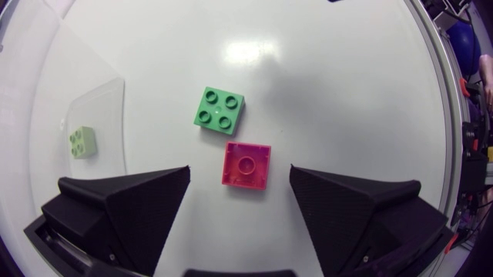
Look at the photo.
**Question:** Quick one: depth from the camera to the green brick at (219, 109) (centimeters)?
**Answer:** 13.1

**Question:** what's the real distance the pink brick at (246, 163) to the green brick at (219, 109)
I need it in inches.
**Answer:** 1.8

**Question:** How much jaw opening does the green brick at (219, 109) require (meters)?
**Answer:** 0.032

